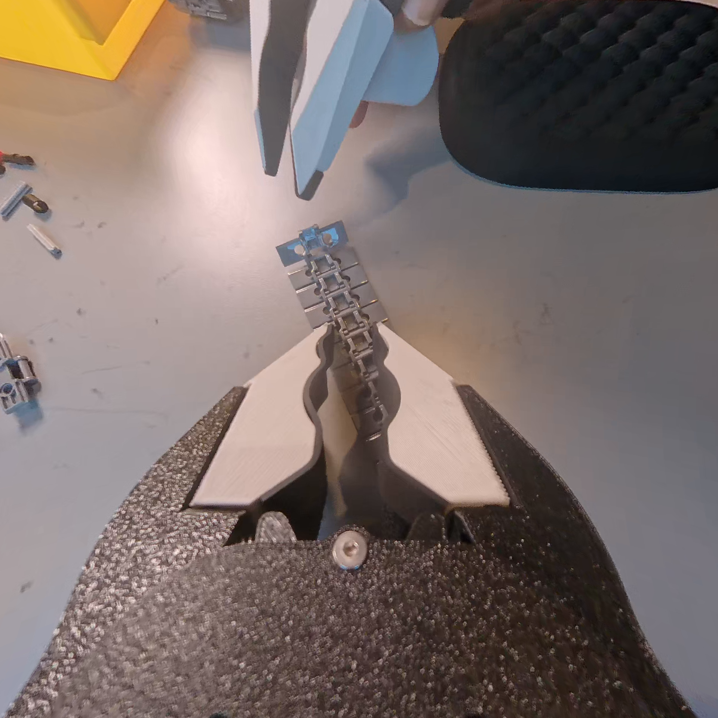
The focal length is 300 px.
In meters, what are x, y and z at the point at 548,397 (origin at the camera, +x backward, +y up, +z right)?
(-0.148, -0.019, 0.093)

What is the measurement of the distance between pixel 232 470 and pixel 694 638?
195mm

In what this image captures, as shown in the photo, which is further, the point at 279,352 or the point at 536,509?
the point at 279,352

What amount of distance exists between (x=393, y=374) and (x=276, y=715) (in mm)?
78

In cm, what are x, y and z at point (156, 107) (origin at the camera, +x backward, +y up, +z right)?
(-19.7, 16.5, -13.3)

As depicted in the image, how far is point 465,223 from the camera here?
0.172 meters

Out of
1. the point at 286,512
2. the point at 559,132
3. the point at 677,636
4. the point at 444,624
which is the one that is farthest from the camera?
the point at 559,132

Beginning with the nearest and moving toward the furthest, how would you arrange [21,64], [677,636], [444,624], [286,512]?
1. [444,624]
2. [286,512]
3. [677,636]
4. [21,64]

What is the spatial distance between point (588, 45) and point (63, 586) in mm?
387

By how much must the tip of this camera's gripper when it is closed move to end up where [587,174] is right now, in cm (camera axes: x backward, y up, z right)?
(-1.5, 8.8, 12.7)

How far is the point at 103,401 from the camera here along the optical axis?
152mm

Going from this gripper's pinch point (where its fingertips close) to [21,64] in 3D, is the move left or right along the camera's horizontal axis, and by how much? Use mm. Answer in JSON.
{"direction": "left", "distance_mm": 233}

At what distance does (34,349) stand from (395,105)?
253 mm

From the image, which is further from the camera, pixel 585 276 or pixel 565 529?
pixel 585 276

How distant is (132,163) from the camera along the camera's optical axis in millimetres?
187

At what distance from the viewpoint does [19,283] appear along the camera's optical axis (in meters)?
0.168

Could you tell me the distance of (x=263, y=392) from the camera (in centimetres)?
9.3

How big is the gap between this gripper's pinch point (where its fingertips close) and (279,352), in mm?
43

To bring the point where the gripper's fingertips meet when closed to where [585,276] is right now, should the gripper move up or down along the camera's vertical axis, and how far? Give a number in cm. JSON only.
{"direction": "up", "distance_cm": 3.0}

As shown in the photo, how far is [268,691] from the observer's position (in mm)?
38

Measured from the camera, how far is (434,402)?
90 mm

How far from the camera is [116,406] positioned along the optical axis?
0.151 meters

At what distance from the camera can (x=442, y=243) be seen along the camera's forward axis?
17.0cm

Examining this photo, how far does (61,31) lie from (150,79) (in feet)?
0.140

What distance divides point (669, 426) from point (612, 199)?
0.420 feet

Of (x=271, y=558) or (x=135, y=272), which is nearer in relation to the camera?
(x=271, y=558)

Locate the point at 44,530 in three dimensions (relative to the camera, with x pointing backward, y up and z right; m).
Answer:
(-0.138, -0.078, -0.143)
